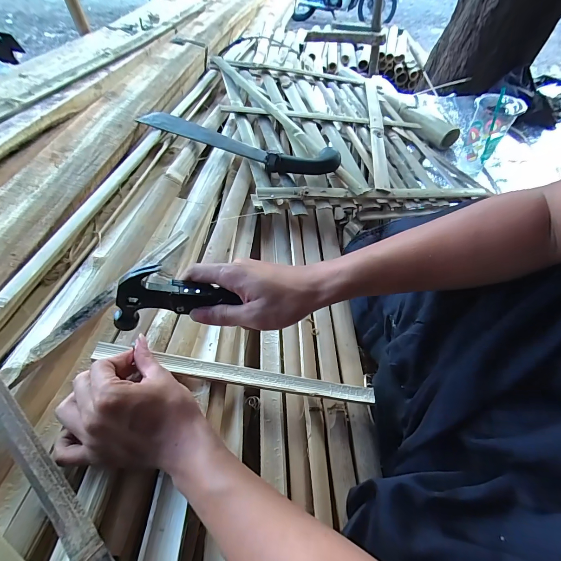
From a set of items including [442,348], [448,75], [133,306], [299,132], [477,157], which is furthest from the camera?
[448,75]

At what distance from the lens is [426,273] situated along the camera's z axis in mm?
301

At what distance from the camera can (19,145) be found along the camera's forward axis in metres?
0.53

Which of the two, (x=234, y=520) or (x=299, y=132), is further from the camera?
(x=299, y=132)

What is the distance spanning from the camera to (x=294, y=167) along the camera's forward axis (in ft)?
1.78

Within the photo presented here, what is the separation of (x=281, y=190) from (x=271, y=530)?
44.6 cm

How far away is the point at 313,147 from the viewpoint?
0.60 metres

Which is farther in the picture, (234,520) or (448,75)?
(448,75)

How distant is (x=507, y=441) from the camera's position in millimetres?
272

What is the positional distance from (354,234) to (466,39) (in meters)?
0.85

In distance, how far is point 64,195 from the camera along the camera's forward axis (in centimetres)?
42.9

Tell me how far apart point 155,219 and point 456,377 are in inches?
16.96

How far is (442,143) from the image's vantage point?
819 mm

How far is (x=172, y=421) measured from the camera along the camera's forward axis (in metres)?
0.27

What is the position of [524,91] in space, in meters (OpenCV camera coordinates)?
(0.703, -0.544, 0.876)

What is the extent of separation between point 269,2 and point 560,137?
1500 millimetres

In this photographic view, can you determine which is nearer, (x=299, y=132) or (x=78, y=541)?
(x=78, y=541)

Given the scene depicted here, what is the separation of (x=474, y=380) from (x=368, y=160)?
20.22 inches

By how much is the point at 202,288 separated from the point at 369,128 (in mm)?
624

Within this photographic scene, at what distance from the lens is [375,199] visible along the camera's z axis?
568 millimetres

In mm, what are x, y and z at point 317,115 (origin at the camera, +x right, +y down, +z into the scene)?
(84, -371, 686)

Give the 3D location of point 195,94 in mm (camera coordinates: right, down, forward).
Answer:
(-195, -428, 699)

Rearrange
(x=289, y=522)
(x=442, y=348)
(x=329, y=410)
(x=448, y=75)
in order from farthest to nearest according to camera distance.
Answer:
(x=448, y=75) > (x=329, y=410) > (x=442, y=348) > (x=289, y=522)
